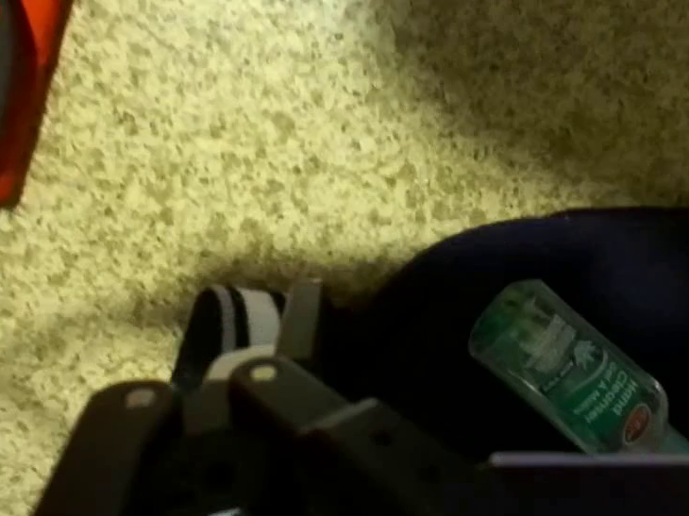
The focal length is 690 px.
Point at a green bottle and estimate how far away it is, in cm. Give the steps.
Pixel: (567, 361)
Edges: (541, 416), (608, 340)
Apparent size = sqrt((608 - 541)^2 + (416 - 340)^2) = 101 px
Real size: about 3.9 cm
Distance = focal length * real size / apparent size = 690 * 3.9 / 101 = 26.6 cm
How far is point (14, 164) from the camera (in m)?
0.256
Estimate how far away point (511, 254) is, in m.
0.260
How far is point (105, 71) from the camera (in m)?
0.262
